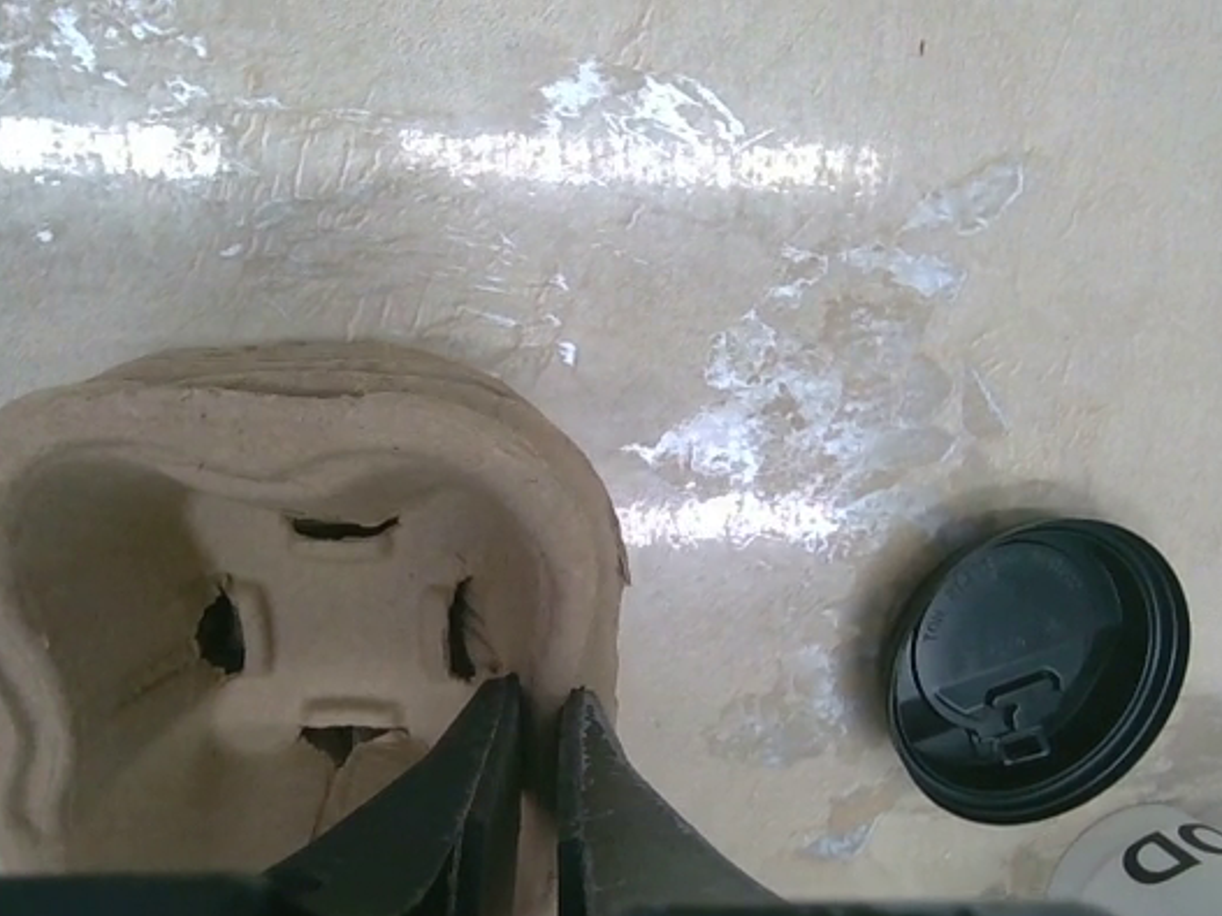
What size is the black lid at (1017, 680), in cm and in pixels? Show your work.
True size ≈ 8.9 cm
Edge pixels: (896, 741), (1183, 598)
Size in pixels = √((1183 − 896)² + (741 − 598)²) = 321 px
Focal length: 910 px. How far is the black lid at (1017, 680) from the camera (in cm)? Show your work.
Depth = focal length × true size ÷ size in pixels = 910 × 8.9 ÷ 321 = 25.2 cm
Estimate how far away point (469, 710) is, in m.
0.13
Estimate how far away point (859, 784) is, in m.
0.28
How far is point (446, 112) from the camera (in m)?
0.19
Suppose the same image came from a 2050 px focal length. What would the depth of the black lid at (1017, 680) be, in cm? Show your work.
Depth = focal length × true size ÷ size in pixels = 2050 × 8.9 ÷ 321 = 56.8 cm
